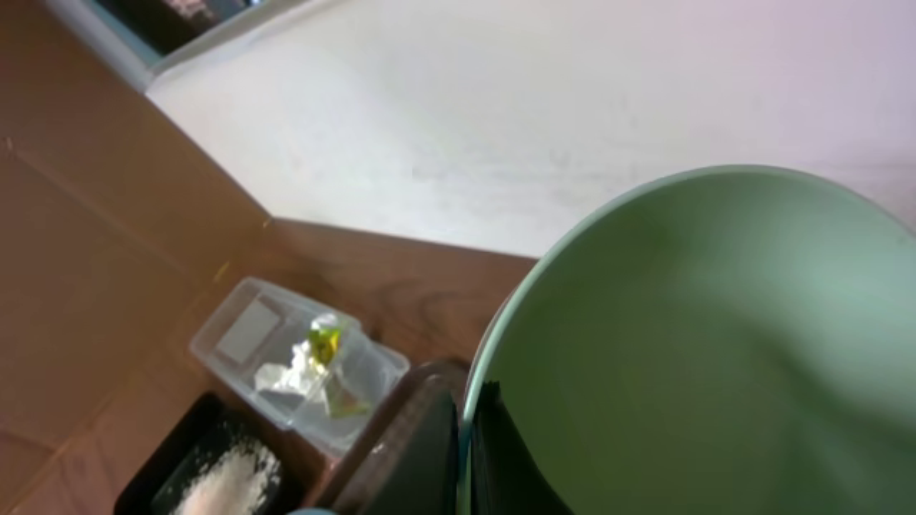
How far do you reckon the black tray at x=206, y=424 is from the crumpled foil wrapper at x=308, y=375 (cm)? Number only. 26.1
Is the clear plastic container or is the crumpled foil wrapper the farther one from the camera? clear plastic container
